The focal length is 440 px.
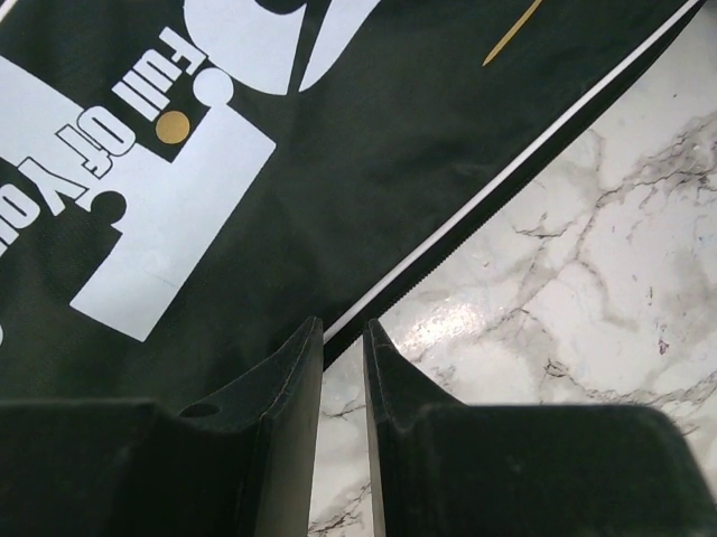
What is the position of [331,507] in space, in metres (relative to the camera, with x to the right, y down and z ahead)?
(-0.014, 0.106, 0.198)

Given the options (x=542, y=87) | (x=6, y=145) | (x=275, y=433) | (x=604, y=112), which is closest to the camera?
(x=275, y=433)

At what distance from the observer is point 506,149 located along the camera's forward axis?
0.526 feet

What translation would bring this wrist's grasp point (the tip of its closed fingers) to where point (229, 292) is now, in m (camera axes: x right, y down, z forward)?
(-0.040, -0.012, 0.003)

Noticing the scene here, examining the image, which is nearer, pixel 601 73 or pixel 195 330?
pixel 195 330

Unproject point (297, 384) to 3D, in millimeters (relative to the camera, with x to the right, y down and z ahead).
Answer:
(-13, 23, 91)

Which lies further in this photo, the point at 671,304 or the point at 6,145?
the point at 671,304

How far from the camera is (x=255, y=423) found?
65 millimetres

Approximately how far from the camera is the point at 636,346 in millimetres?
235

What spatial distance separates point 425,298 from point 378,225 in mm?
62

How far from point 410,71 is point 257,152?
6.3 centimetres

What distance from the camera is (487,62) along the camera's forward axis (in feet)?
0.533

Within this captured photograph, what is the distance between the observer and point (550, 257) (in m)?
0.221

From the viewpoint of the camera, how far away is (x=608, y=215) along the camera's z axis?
0.748 feet

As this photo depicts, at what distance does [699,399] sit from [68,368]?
0.308 meters

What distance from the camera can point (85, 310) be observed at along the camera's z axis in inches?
5.43

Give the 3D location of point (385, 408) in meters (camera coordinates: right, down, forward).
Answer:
(0.004, 0.024, 0.076)

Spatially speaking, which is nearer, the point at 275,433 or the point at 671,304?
the point at 275,433

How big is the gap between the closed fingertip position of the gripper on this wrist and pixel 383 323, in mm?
55

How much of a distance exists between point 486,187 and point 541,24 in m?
0.070

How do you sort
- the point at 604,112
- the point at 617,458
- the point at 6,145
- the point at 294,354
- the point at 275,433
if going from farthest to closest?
the point at 604,112 > the point at 6,145 > the point at 294,354 > the point at 275,433 > the point at 617,458

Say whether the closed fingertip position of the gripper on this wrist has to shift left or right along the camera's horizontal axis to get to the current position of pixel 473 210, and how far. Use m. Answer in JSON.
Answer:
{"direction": "right", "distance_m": 0.047}

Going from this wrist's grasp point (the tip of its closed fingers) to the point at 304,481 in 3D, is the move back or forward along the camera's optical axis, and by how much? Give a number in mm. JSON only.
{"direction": "back", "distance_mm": 48}

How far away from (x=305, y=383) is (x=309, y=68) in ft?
0.363

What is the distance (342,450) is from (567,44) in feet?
0.634

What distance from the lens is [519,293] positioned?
0.712 feet

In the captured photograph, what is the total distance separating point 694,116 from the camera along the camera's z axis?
0.239 meters
